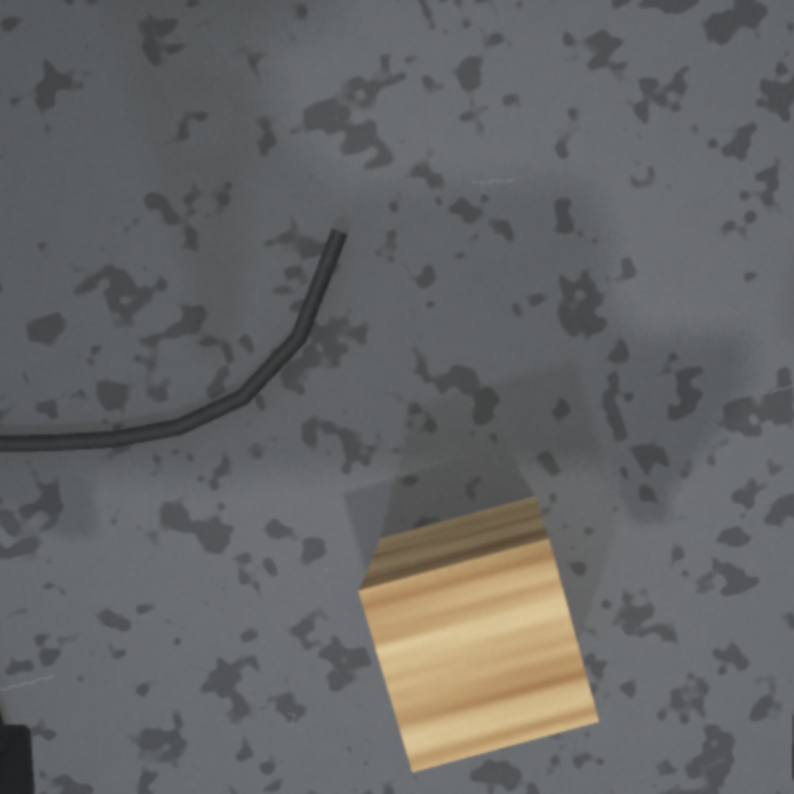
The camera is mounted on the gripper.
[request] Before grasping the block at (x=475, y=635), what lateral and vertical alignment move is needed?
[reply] right 0.7cm / up 0.3cm
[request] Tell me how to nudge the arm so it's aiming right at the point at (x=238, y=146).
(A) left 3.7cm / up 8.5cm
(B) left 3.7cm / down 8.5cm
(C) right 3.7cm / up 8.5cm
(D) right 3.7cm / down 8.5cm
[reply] (A)
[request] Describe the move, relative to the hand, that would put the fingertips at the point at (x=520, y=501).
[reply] right 1.6cm / up 1.8cm / forward 6.1cm
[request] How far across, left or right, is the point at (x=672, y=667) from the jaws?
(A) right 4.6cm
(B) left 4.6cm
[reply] (A)
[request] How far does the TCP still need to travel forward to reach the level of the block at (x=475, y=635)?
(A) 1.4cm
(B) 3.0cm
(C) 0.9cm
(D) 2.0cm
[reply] (B)
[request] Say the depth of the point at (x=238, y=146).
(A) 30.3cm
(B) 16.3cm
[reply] (B)
